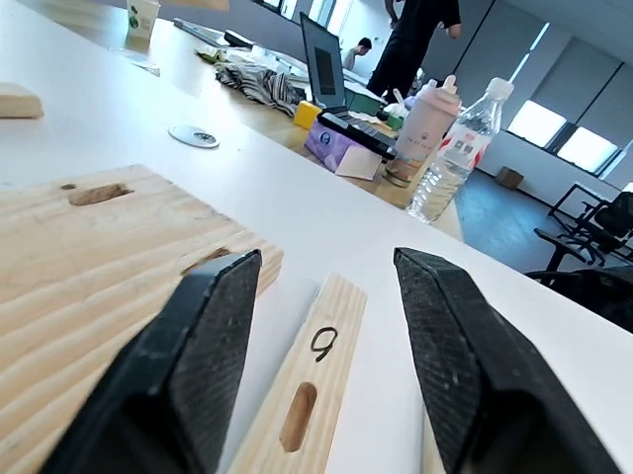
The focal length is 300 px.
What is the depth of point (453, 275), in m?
0.074
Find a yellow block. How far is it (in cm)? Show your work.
Position in the image: (307, 113)
Endpoints: (301, 125), (311, 104)
Apparent span = sqrt((311 - 301)**2 + (125 - 104)**2) = 23 px
Real span ~ 5.2 cm
Distance = focal length * real span / apparent span = 300 * 5.2 / 23 = 67.8 cm
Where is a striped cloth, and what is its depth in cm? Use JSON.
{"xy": [264, 86], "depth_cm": 75.7}
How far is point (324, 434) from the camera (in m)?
0.134
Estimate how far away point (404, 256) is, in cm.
9.7
